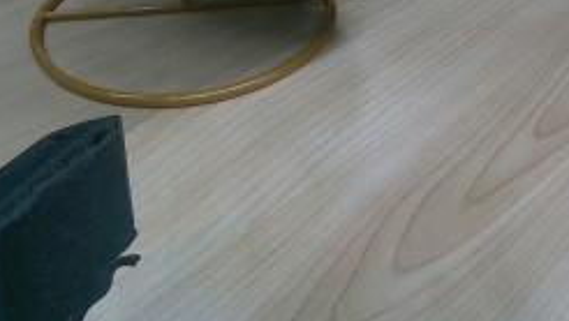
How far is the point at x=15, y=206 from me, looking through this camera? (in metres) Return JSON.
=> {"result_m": 0.066}
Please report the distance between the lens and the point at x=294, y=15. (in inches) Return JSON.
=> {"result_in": 10.5}
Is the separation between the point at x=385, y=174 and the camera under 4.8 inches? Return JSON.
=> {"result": false}
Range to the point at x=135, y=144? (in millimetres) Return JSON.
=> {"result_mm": 206}
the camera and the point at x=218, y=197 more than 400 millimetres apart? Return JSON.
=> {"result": false}
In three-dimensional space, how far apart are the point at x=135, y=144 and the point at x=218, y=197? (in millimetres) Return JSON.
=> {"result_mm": 46}
